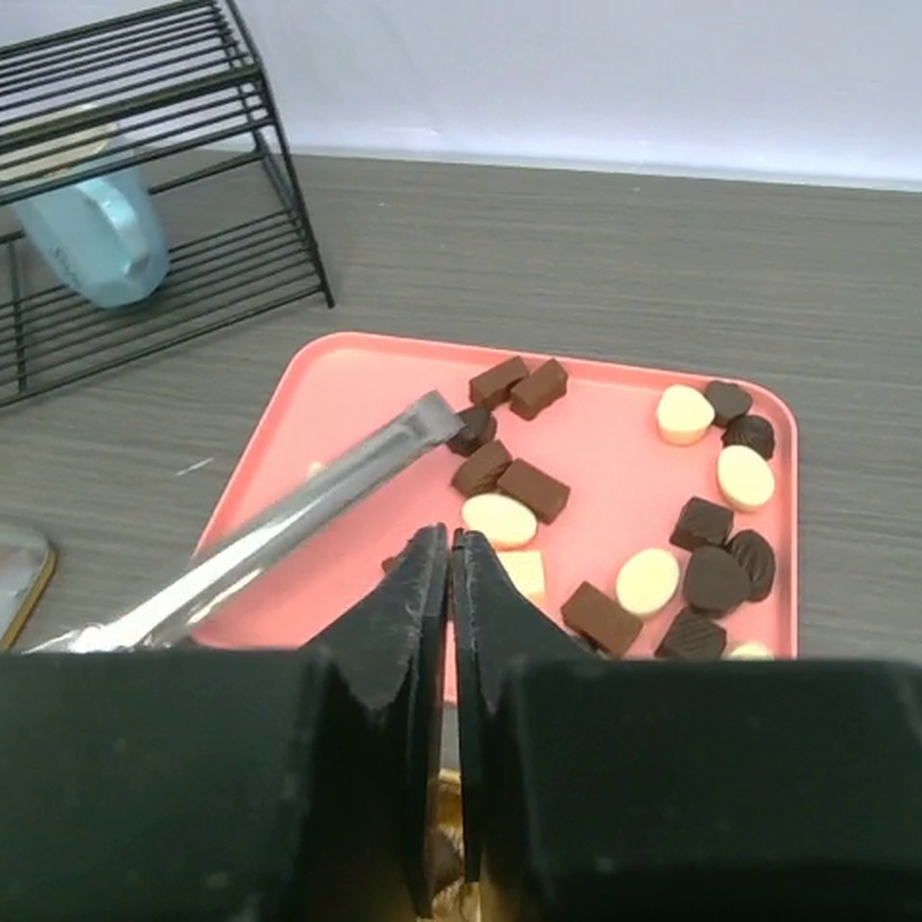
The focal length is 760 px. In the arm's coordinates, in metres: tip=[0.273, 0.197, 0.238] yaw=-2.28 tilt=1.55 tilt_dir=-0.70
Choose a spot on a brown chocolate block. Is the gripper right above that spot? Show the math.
Brown chocolate block: pixel (525, 481)
Where the gripper would land: (512, 821)
Gap right in the picture ≈ 0.013 m
Gap up in the picture ≈ 0.166 m
Picture right, in the arm's axes = (cos(yaw), sin(yaw)) = (cos(-2.28), sin(-2.28)) = (-0.651, -0.759)
Picture up, in the arm's axes = (-sin(yaw), cos(yaw)) = (0.759, -0.651)
Move = gap right * picture right + gap up * picture up = 0.013 * (-0.651, -0.759) + 0.166 * (0.759, -0.651) = (0.118, -0.118) m
Target = tip + move = (0.273, 0.197) + (0.118, -0.118) = (0.391, 0.079) m
Length of the move = sqrt(0.118^2 + (-0.118)^2) = 0.167 m
Lined up (within 0.02 m)? 0.167 >= 0.02, so no
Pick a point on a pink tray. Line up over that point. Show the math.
Pink tray: pixel (598, 440)
Where the gripper would land: (512, 821)
Gap right in the picture ≈ 0.057 m
Gap up in the picture ≈ 0.201 m
Picture right, in the arm's axes = (cos(yaw), sin(yaw)) = (cos(-2.28), sin(-2.28)) = (-0.651, -0.759)
Picture up, in the arm's axes = (-sin(yaw), cos(yaw)) = (0.759, -0.651)
Move = gap right * picture right + gap up * picture up = 0.057 * (-0.651, -0.759) + 0.201 * (0.759, -0.651) = (0.115, -0.174) m
Target = tip + move = (0.273, 0.197) + (0.115, -0.174) = (0.388, 0.023) m
Length of the move = sqrt(0.115^2 + (-0.174)^2) = 0.209 m
Lined up to begin with (within 0.02 m)? 0.209 >= 0.02, so no
